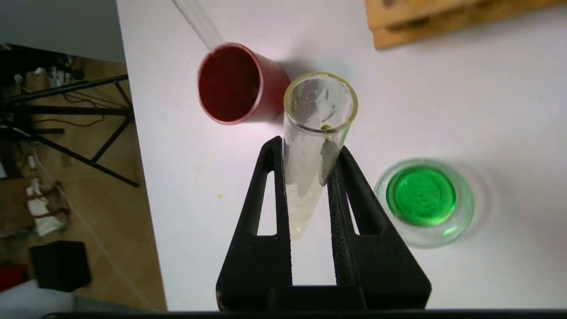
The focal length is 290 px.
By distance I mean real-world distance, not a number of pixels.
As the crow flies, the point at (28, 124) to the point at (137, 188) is 114 cm.
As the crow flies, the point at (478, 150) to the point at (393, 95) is 10 cm.
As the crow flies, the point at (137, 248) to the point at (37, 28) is 137 cm.
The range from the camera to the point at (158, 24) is 44 cm.
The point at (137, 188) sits 163 cm from the camera.
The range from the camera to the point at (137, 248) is 168 cm.
